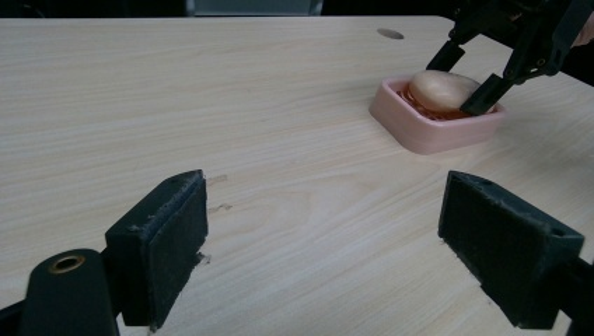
| dish pixel | [420, 132] |
